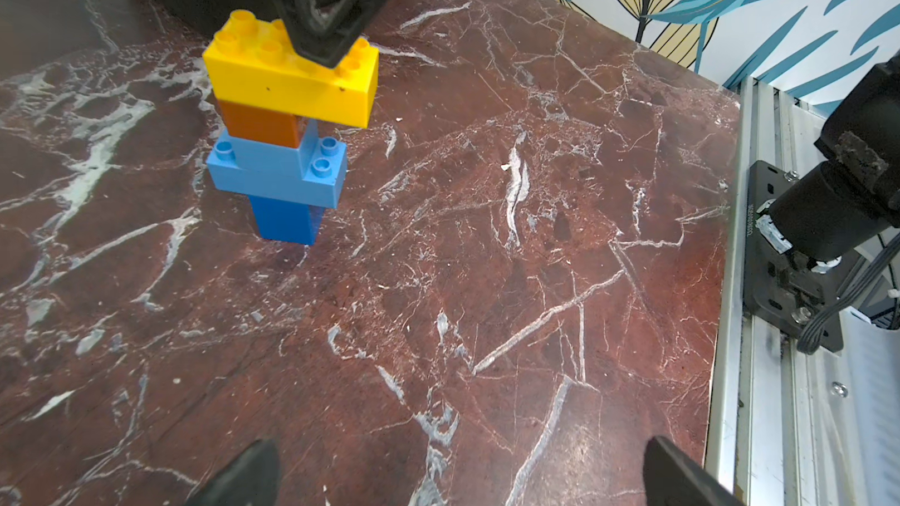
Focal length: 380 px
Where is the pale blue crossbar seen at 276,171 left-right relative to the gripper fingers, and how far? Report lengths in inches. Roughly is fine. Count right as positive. -4
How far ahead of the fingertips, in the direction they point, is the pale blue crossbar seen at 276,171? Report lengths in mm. 123
